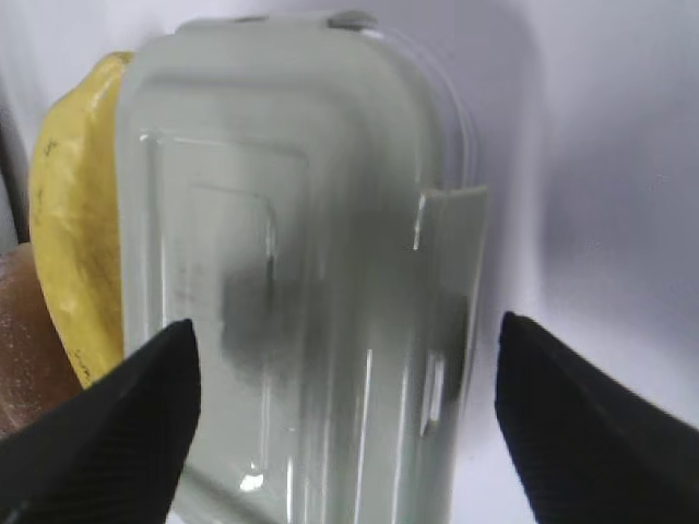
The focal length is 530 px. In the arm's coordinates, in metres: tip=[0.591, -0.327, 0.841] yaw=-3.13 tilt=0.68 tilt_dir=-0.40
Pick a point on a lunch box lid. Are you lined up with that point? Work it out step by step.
Lunch box lid: pixel (296, 274)
Where the gripper would land if it went straight down: (346, 354)
Gap right in the image ≈ -0.005 m
Gap up in the image ≈ 0.020 m
Image right, in the arm's axes = (cos(yaw), sin(yaw)) = (cos(-3.13), sin(-3.13)) = (-1.000, -0.012)
Image up, in the arm's axes = (-sin(yaw), cos(yaw)) = (0.012, -1.000)
Move = gap right × image right + gap up × image up = -0.005 × (-1.000, -0.012) + 0.020 × (0.012, -1.000) = (0.005, -0.020) m
New position = tip + move = (0.591, -0.327) + (0.005, -0.020) = (0.596, -0.347) m
Distance to move = √(0.005² + (-0.020)²) = 0.021 m
Lined up (within 0.02 m)? 0.021 ≥ 0.02, so no
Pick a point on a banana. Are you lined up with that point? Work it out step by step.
Banana: pixel (71, 241)
Where the gripper would land if it went straight down: (346, 354)
Gap right in the image ≈ -0.151 m
Gap up in the image ≈ 0.008 m
Image right, in the arm's axes = (cos(yaw), sin(yaw)) = (cos(-3.13), sin(-3.13)) = (-1.000, -0.012)
Image up, in the arm's axes = (-sin(yaw), cos(yaw)) = (0.012, -1.000)
Move = gap right × image right + gap up × image up = -0.151 × (-1.000, -0.012) + 0.008 × (0.012, -1.000) = (0.151, -0.006) m
New position = tip + move = (0.591, -0.327) + (0.151, -0.006) = (0.742, -0.333) m
Distance to move = √(0.151² + (-0.006)²) = 0.151 m
Lined up (within 0.02 m)? 0.151 ≥ 0.02, so no
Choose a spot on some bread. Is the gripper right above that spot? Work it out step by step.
Bread: pixel (22, 329)
Where the gripper would land if it went straight down: (346, 354)
Gap right in the image ≈ -0.177 m
Gap up in the image ≈ -0.031 m, ignoring height (the point only appears above the landing spot because of the viewpoint)
Image right, in the arm's axes = (cos(yaw), sin(yaw)) = (cos(-3.13), sin(-3.13)) = (-1.000, -0.012)
Image up, in the arm's axes = (-sin(yaw), cos(yaw)) = (0.012, -1.000)
Move = gap right × image right + gap up × image up = -0.177 × (-1.000, -0.012) + (-0.031) × (0.012, -1.000) = (0.177, 0.033) m
New position = tip + move = (0.591, -0.327) + (0.177, 0.033) = (0.768, -0.294) m
Distance to move = √(0.177² + 0.033²) = 0.180 m
Lined up (within 0.02 m)? 0.180 ≥ 0.02, so no
